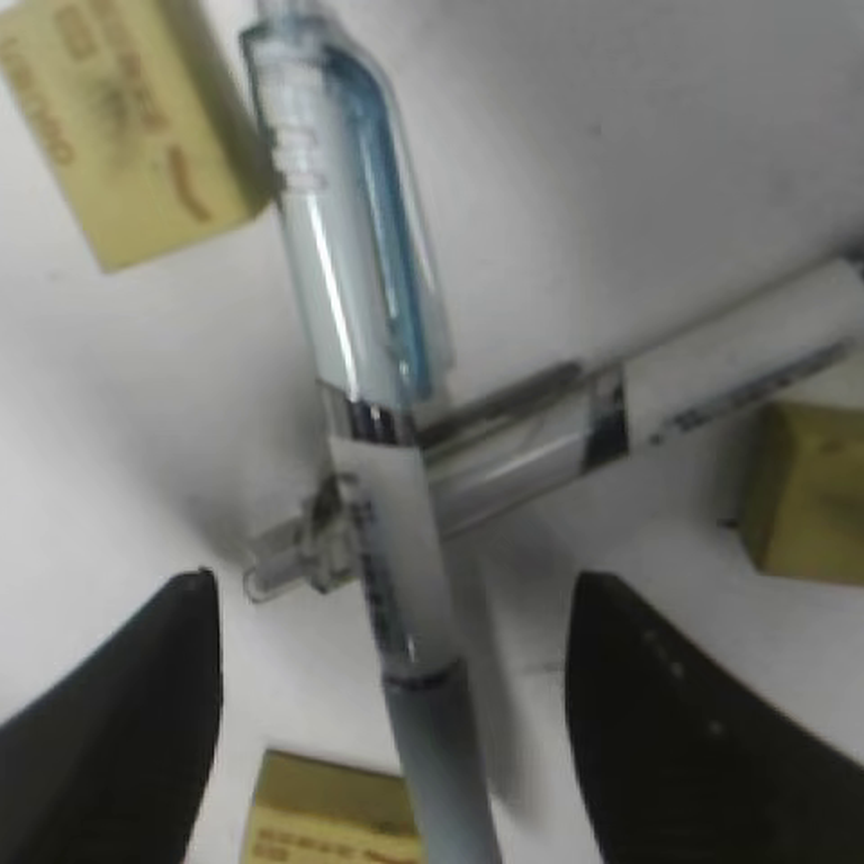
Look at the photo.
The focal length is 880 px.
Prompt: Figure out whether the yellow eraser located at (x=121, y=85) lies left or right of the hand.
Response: Going by the photo, left.

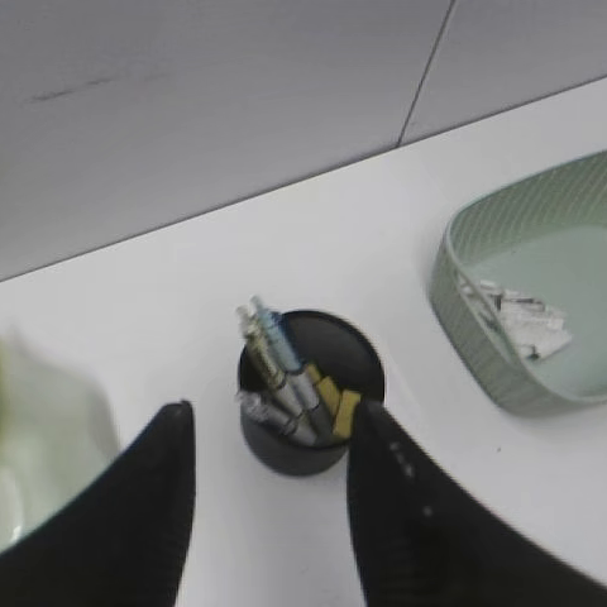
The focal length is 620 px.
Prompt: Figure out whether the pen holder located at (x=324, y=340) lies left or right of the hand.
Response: Going by the photo, right.

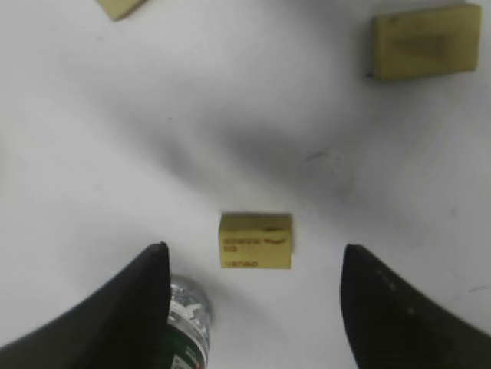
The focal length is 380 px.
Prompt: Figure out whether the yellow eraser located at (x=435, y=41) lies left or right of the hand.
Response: Going by the photo, right.

